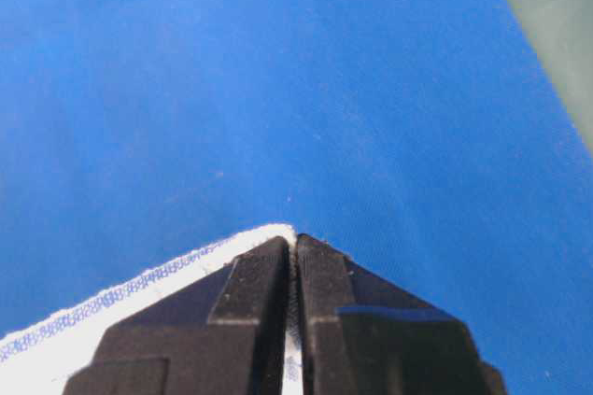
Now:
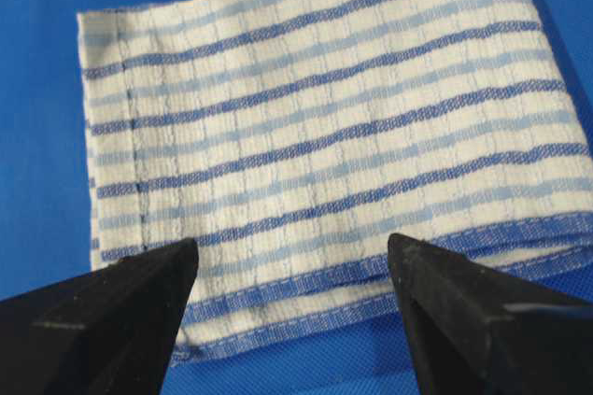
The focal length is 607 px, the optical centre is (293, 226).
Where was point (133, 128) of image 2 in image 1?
out of view
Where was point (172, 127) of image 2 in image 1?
out of view
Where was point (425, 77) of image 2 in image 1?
out of view
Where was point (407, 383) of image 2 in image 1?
out of view
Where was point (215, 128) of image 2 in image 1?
out of view
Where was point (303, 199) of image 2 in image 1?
out of view
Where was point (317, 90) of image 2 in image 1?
out of view
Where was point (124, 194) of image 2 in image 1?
out of view
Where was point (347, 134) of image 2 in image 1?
out of view
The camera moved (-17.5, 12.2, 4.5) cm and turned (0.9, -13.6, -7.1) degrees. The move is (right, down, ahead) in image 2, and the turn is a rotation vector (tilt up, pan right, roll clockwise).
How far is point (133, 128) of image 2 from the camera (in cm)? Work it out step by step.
Same point in image 1: out of view, so can't triangulate
Depth by eye ≈ 24.0 cm
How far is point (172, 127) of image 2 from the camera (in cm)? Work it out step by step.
Same point in image 1: out of view, so can't triangulate
Depth by eye ≈ 24.0 cm
